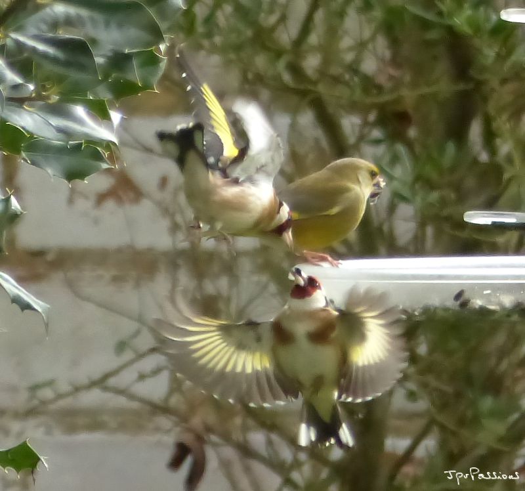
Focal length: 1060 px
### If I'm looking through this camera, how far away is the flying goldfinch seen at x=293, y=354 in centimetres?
73.6

